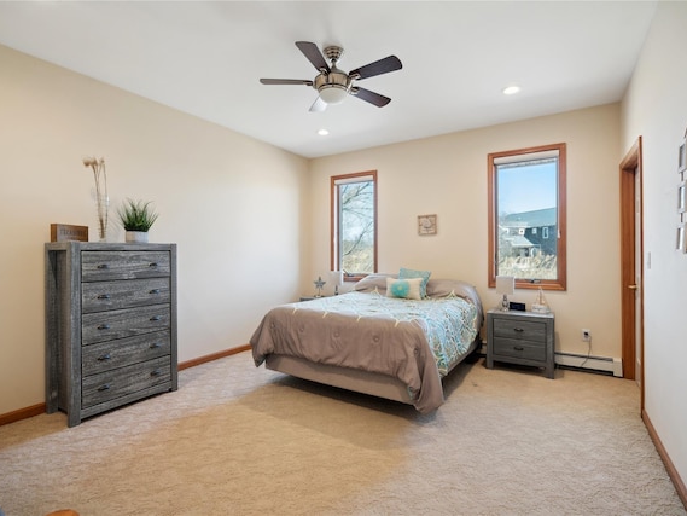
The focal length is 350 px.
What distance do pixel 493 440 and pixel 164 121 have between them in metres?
4.16

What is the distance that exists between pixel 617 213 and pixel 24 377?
5.55 meters

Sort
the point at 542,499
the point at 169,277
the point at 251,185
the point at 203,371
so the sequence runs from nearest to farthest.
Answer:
the point at 542,499 → the point at 169,277 → the point at 203,371 → the point at 251,185

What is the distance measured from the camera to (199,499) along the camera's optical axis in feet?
5.91

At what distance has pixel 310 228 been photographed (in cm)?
579

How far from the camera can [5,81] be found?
2609mm

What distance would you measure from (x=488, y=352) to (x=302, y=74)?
3.36 metres

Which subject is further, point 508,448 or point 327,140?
point 327,140

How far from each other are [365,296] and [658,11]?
3325 millimetres

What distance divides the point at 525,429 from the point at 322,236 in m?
3.91

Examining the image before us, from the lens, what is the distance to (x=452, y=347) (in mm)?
3080

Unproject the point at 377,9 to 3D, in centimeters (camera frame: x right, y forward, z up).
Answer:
(21, 224, 159)

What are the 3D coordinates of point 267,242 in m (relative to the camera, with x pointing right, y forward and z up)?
(-1.09, 4.97, 0.22)

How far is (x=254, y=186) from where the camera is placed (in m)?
4.75

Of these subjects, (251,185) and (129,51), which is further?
(251,185)

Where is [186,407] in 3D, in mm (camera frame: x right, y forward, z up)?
(-1305, 2887, -1241)

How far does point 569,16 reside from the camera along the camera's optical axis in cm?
230

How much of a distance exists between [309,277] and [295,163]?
6.02 feet

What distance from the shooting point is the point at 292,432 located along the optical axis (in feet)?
8.16

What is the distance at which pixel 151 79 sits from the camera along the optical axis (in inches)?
123

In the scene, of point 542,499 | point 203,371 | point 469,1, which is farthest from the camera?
point 203,371

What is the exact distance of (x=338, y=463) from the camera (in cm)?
211

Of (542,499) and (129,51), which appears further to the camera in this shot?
(129,51)
